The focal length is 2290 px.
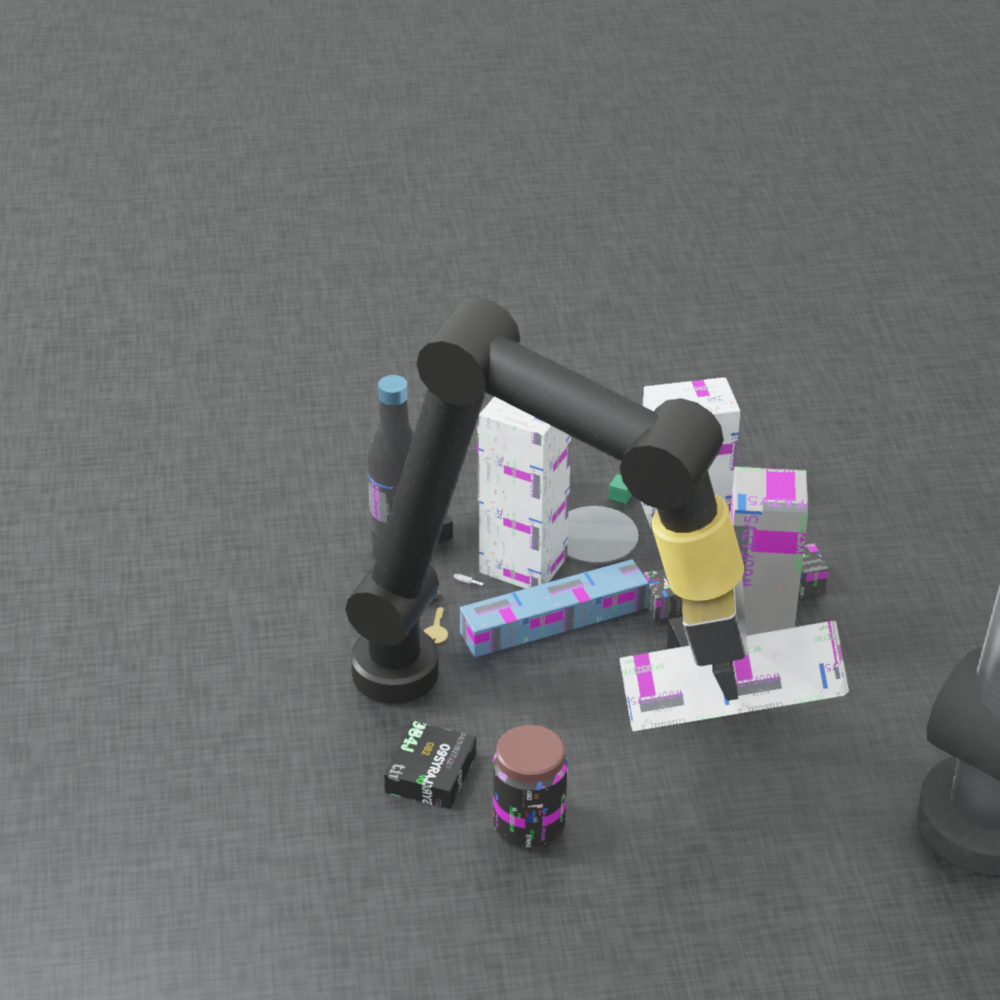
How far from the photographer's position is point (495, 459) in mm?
2402

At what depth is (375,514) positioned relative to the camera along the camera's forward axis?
2486 mm

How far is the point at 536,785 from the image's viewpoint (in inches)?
84.82

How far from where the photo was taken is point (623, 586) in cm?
244.5

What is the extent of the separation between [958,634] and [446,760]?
583 millimetres

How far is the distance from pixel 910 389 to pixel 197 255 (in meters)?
0.936

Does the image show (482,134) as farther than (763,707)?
Yes

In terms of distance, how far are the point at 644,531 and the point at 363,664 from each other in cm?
39.5

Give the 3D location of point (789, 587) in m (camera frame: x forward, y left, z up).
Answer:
(2.341, -0.296, -0.089)

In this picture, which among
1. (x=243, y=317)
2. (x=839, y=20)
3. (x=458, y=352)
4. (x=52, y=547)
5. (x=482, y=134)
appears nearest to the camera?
(x=458, y=352)

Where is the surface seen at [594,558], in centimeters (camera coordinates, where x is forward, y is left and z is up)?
(253.0, -10.4, -6.5)

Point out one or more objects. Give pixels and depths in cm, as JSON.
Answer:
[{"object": "key", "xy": [437, 630], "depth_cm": 244.0}, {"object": "jar", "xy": [529, 786], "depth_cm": 215.4}]

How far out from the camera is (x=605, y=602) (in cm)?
244.2

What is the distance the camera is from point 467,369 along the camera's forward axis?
6.694 ft

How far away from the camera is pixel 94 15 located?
3.487 m

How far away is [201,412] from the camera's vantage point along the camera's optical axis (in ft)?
8.972

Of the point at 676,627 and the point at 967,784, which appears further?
the point at 676,627

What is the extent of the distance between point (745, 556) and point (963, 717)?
1.001 ft
